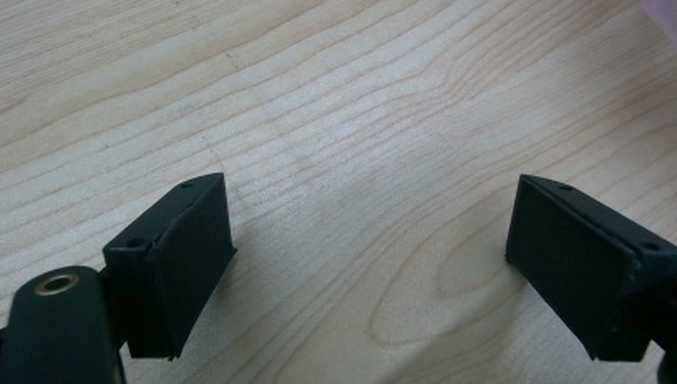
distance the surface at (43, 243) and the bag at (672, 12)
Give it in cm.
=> 24.1 cm.
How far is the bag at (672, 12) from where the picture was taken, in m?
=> 0.145 m.
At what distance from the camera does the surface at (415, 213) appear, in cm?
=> 10.8 cm.
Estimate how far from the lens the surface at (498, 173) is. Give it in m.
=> 0.114 m.
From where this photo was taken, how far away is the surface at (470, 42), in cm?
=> 13.9 cm.
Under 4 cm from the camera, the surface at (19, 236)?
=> Nope.
